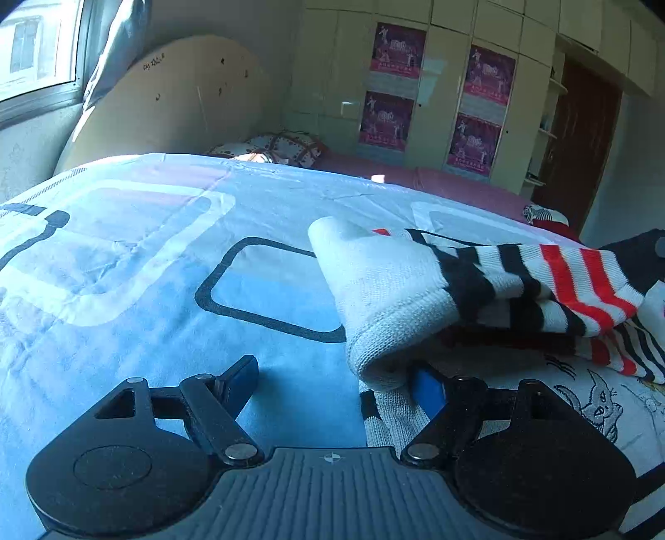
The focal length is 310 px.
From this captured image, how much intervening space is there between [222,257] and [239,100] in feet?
5.068

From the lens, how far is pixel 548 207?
2.684m

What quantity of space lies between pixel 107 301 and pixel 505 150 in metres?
2.763

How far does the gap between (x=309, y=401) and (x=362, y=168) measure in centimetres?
175.3

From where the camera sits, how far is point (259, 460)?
6.1 centimetres

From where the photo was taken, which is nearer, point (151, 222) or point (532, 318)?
point (532, 318)

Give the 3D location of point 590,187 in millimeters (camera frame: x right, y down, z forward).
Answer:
(2834, -1125, 2422)

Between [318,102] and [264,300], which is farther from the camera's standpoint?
[318,102]

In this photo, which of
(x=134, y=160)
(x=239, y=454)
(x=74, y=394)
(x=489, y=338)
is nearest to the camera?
(x=239, y=454)

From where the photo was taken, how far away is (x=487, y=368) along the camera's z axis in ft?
0.516

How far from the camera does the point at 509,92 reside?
1824 mm

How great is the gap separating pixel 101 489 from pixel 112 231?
27.6cm

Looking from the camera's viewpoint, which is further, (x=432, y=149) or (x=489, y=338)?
(x=432, y=149)

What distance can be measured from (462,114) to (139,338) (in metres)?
2.612

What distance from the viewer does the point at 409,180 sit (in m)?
1.633

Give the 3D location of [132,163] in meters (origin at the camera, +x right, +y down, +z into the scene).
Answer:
(-0.345, -0.216, 0.426)

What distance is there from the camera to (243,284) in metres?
0.209

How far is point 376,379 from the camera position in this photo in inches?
5.04

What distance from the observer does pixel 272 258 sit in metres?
0.242

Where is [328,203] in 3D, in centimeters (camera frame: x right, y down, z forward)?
(-0.5, -10.1, 36.0)

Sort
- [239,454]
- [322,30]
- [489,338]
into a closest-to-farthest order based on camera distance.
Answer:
[239,454] < [489,338] < [322,30]

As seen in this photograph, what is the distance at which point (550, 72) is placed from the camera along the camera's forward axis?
1.602 meters

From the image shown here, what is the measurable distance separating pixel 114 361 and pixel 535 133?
114.16 inches
